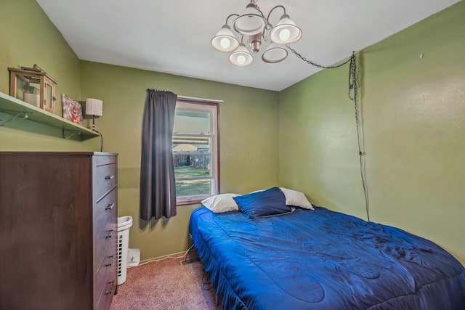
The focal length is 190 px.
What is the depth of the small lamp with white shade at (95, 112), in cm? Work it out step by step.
Edges: (94, 98), (94, 130)
True size ≈ 35.9 cm
Size in pixels = 130 − 98 = 32 px
Distance = focal length × true size / size in pixels = 190 × 35.9 / 32 = 213.2 cm
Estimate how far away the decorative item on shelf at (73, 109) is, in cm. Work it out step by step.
Edges: (62, 93), (82, 124)
True size ≈ 37.6 cm
Size in pixels = √((82 − 62)² + (124 − 93)²) = 37 px
Distance = focal length × true size / size in pixels = 190 × 37.6 / 37 = 193.1 cm
